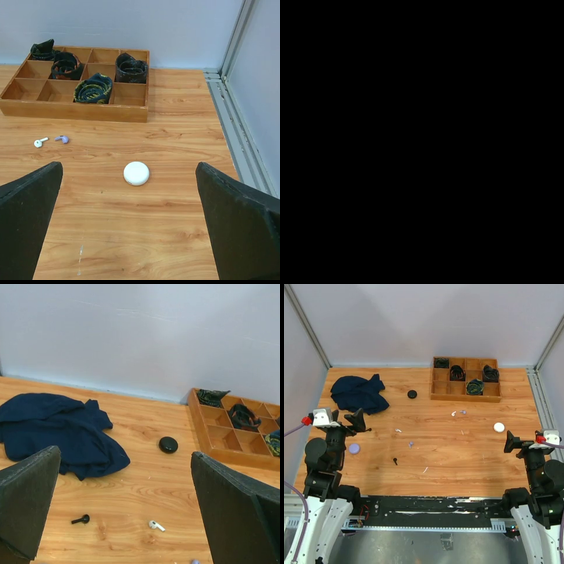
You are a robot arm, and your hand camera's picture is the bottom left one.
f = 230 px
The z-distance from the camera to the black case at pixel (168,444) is 22.6 in.
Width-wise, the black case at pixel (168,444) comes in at 2.0 in.
